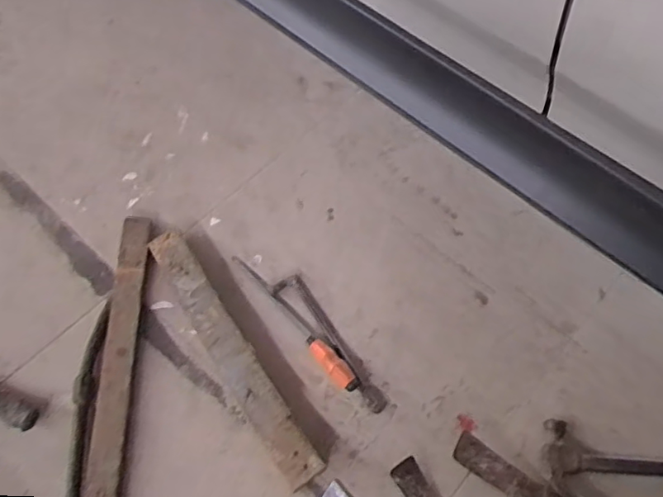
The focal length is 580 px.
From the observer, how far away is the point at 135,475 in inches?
31.77

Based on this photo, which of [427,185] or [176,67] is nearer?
[427,185]

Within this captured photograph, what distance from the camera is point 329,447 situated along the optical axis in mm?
823

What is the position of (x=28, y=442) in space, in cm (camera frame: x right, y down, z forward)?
(-41.2, 26.4, 79.3)

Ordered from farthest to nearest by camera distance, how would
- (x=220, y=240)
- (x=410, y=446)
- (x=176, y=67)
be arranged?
(x=176, y=67) → (x=220, y=240) → (x=410, y=446)

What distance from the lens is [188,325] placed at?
2.928 feet

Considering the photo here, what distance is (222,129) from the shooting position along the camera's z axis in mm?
1093

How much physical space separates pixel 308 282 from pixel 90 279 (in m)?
0.344

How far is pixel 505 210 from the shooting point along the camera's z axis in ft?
3.473

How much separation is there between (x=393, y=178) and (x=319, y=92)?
9.26 inches

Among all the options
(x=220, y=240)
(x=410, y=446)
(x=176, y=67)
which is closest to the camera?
(x=410, y=446)

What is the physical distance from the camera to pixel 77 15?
1.204 m

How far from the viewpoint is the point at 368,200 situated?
104.0cm

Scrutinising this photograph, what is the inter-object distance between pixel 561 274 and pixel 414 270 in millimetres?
260

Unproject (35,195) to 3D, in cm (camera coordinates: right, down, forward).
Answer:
(-49.7, -9.0, 98.0)

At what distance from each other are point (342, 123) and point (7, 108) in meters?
0.622

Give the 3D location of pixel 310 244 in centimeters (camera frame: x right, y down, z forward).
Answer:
(-3.7, -0.6, 99.5)

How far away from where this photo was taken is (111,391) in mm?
838

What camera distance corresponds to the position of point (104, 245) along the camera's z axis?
3.064ft

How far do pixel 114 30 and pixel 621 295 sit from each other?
109.9 cm

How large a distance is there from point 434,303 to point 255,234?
1.049ft

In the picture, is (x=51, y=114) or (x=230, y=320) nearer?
(x=230, y=320)

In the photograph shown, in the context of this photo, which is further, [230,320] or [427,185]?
[427,185]
